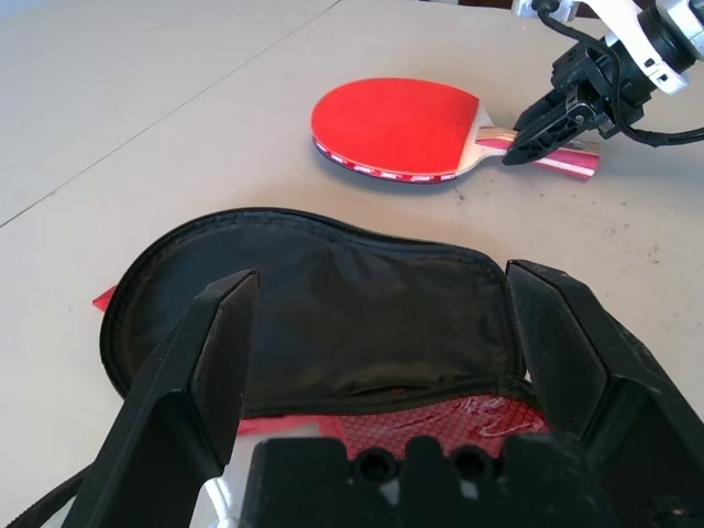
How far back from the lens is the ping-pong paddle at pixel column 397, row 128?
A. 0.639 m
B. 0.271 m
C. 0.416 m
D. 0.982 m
C
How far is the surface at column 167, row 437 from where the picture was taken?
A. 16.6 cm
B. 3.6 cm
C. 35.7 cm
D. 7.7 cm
D
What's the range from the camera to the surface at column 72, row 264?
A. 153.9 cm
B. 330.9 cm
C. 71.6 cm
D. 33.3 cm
D
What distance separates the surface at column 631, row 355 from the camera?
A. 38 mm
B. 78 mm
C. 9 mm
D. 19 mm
B
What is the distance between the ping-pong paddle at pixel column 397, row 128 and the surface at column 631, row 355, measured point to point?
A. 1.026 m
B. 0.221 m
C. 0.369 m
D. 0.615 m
C
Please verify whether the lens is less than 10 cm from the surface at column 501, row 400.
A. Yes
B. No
B
